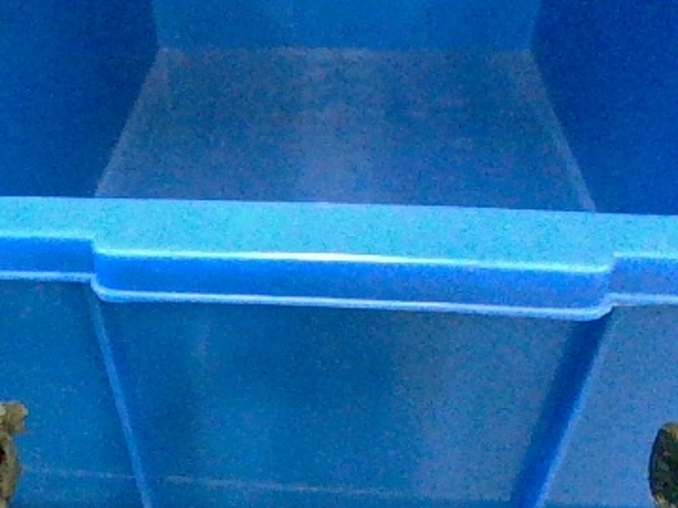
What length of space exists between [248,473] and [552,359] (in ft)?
0.349

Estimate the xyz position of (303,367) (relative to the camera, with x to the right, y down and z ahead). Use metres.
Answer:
(-0.010, 0.032, 0.209)

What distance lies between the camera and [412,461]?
0.788 feet

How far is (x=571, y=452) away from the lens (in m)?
0.233

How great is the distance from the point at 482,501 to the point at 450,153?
0.310 m

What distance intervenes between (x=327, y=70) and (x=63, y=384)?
1.445 ft

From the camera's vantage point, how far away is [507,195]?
0.489 meters

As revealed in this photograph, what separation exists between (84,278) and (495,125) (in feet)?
1.389

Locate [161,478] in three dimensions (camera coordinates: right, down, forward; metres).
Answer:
(-0.061, 0.077, 0.250)

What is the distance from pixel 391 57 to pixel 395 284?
489mm

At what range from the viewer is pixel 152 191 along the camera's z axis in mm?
488

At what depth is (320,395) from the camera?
21.8cm

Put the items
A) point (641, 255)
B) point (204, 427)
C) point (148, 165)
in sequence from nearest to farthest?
point (641, 255) < point (204, 427) < point (148, 165)

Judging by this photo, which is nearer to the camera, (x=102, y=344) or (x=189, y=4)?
(x=102, y=344)

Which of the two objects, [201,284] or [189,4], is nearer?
[201,284]

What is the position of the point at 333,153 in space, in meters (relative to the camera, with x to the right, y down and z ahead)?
(-0.005, -0.069, 0.523)

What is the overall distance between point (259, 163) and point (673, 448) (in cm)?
43.8

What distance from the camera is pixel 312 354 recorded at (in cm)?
20.5

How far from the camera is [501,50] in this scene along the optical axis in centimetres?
63.1

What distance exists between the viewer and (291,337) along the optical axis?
0.201 metres

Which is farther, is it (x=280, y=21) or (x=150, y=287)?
(x=280, y=21)

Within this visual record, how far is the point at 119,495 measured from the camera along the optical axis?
0.260 meters

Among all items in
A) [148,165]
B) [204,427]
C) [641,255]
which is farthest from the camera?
[148,165]
